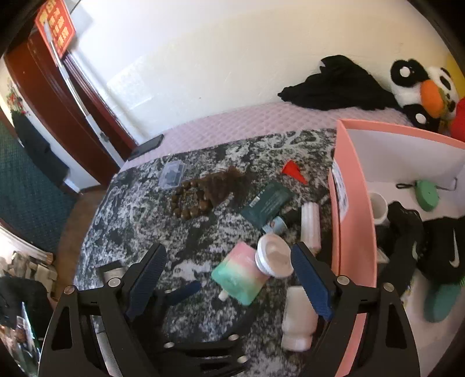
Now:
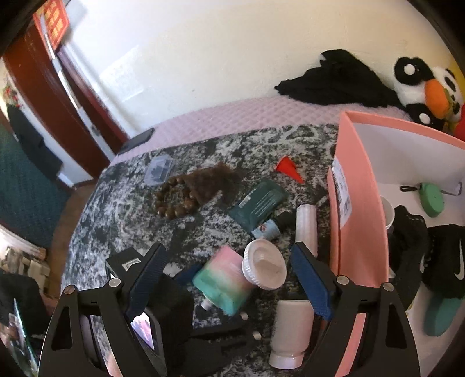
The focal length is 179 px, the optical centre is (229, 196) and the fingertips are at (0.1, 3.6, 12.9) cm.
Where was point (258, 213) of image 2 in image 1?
[267, 211]
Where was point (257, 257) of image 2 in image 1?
[269, 250]
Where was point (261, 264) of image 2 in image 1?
[273, 256]
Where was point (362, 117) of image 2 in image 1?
[355, 123]
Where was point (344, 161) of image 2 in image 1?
[341, 163]
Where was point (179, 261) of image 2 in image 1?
[195, 257]
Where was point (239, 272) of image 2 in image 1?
[252, 264]
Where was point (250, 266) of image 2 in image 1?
[263, 258]
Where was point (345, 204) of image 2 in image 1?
[344, 201]
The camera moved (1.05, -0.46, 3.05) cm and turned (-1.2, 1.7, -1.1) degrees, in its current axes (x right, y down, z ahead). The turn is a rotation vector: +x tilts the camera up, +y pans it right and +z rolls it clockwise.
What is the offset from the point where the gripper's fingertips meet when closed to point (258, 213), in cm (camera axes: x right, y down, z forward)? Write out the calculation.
Same point in image 1: (267, 211)
Lens distortion: small
With the camera's turn undone = (267, 211) rotated by (1.2, -1.7, 1.1) degrees = (261, 208)
Shift in y = 208 − 213 = -5 px, too small to triangulate
Estimated depth ≈ 25.8 cm
Right of the camera = (x − centre x) × depth ÷ focal length = (258 − 229) × 25.8 ÷ 179 = 4.2 cm
Down from the camera = (y − centre y) × depth ÷ focal length = (213 − 196) × 25.8 ÷ 179 = 2.5 cm
From the fingertips = (right, down, depth) − fingertips = (4.2, 2.5, 25.8) − (0.1, 3.6, 12.9) = (4.1, -1.1, 12.9) cm
Is that point where the fingertips would close? no
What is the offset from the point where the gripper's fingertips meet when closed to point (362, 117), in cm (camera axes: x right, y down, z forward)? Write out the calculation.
Same point in image 1: (355, 123)
Lens distortion: too large to triangulate
Estimated depth ≈ 14.6 cm
Right of the camera ≈ 15.1 cm
Down from the camera ≈ -9.1 cm
From the fingertips = (right, down, depth) − fingertips = (15.1, -9.1, 14.6) − (0.1, 3.6, 12.9) = (15.0, -12.7, 1.7) cm
Is that point where the fingertips would close? no
